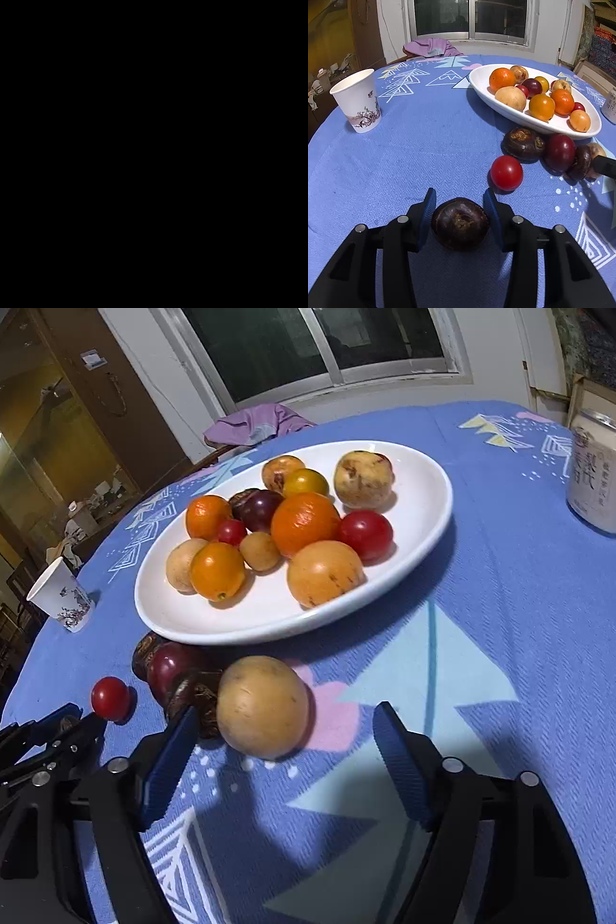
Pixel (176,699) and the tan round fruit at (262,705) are 4.4 cm apart.
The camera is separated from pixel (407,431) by 32.0 cm.
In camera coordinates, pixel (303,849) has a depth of 9.2 cm.
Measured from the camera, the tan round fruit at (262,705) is 10.6 cm away.
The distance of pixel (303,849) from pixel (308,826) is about 1.1 cm.
